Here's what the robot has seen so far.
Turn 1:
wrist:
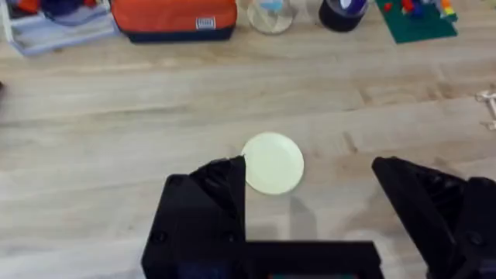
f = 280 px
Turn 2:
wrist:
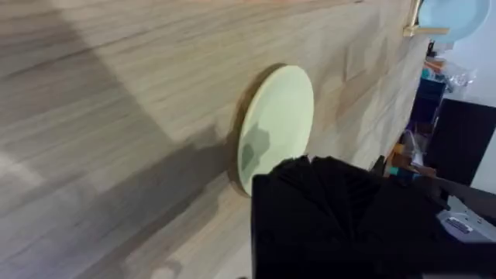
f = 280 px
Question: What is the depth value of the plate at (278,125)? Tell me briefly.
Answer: Estimated at 24.0 centimeters.

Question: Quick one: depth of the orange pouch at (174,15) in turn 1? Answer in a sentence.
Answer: I'd estimate 53.4 centimeters.

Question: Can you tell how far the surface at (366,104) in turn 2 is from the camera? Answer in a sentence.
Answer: It's roughly 47.1 centimeters from the lens.

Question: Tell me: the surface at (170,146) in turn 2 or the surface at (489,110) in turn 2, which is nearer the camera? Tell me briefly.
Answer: The surface at (170,146) in turn 2, it seems.

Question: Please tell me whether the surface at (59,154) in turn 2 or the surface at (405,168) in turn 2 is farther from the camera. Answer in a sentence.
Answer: The surface at (405,168) in turn 2 is the farther one.

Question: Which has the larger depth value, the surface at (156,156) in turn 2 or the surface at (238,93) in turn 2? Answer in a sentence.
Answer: The surface at (238,93) in turn 2 is deeper.

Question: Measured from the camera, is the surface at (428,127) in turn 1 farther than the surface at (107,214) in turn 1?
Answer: Yes

